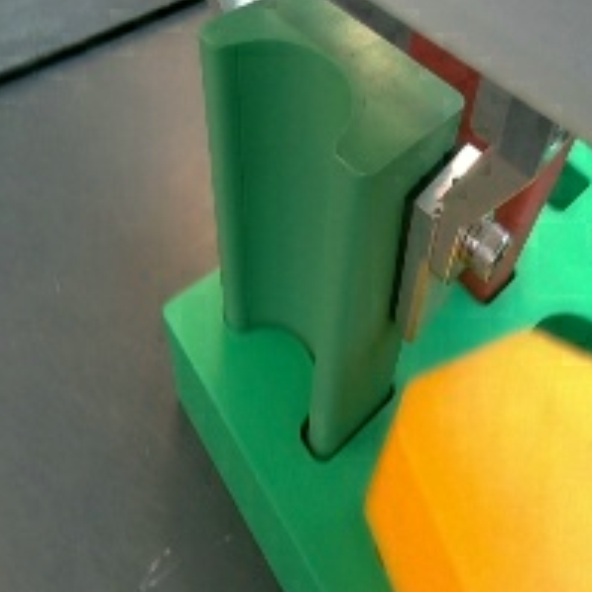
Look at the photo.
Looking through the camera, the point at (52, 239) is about 10.1in away.
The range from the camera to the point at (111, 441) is 8.0in.
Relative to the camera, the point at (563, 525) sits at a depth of 3.7in.
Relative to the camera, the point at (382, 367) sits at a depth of 5.9in.
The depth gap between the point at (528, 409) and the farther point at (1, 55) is 8.0in.
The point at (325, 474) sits 5.9in from the camera.
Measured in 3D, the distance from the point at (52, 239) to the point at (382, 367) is 7.7in.
